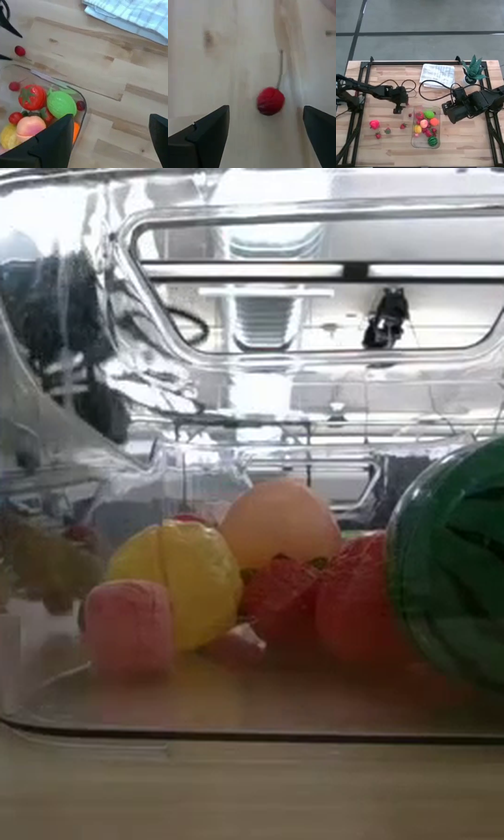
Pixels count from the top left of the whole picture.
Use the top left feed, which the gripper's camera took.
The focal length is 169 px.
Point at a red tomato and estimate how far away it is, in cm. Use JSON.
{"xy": [32, 96], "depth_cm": 32.6}
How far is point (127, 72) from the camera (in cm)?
36.5
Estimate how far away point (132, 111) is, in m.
0.350
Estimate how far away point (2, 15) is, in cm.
32.7
